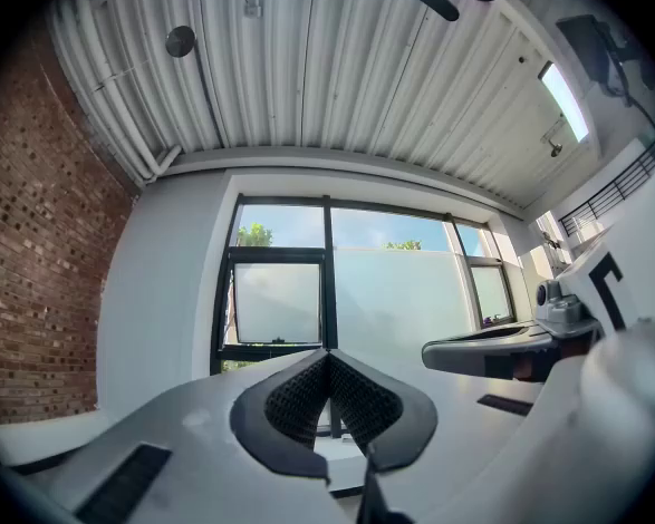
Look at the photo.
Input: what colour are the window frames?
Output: The window frames are black.
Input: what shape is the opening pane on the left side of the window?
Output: roughly rectangular
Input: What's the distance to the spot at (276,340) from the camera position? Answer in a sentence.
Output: The distance from the camera to the spot at (276,340) is 1.50 m.
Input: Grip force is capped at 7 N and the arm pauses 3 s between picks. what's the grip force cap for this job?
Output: 7 N
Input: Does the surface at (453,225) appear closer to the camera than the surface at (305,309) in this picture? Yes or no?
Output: no
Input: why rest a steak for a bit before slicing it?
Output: so it keeps its juices
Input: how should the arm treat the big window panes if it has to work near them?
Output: move slowly, don't press or knock
